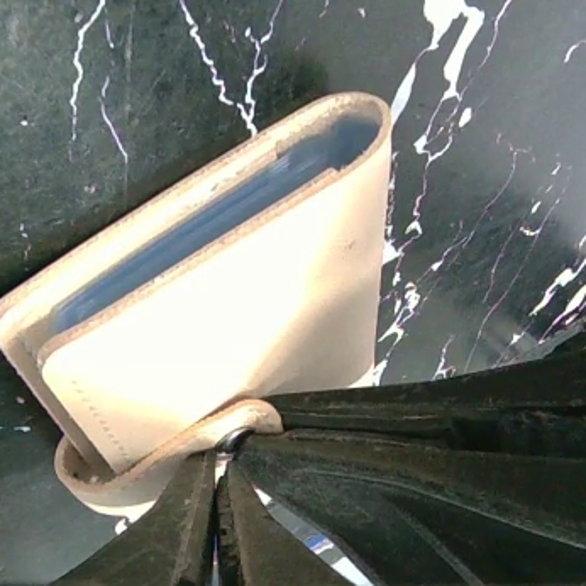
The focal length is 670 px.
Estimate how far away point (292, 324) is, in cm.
13.1
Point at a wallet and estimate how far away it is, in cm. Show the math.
Location: (227, 295)
Endpoints: (49, 414), (385, 213)
Apparent size = √((385 − 49)² + (414 − 213)²) = 392 px
Physical size ≈ 7.1 cm
Distance = focal length × physical size ÷ apparent size = 670 × 7.1 ÷ 392 = 12.1 cm
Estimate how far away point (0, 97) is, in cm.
8.4
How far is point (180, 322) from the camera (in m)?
0.11
